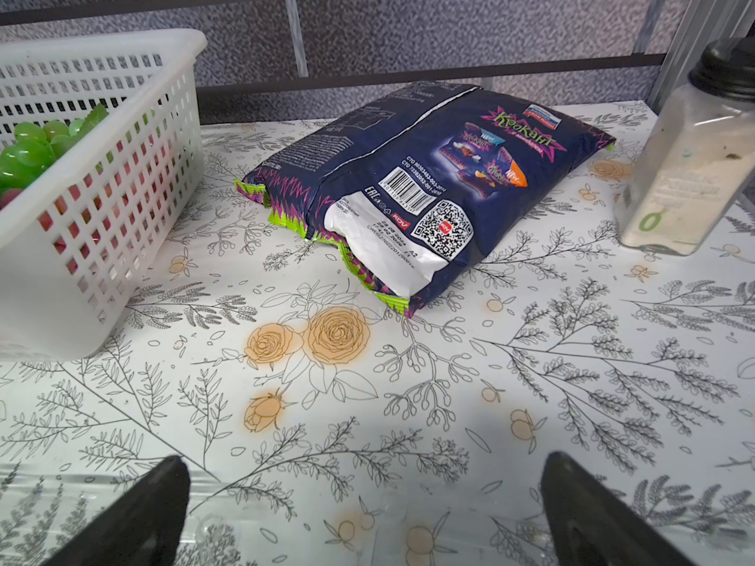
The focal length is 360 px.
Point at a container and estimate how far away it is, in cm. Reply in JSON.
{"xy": [723, 123], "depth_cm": 18.5}
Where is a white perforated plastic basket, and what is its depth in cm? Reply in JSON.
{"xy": [24, 291], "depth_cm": 16.1}
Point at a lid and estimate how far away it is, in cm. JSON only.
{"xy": [752, 69], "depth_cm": 17.3}
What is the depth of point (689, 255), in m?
0.226
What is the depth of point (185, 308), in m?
0.237
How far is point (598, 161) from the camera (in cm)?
29.6
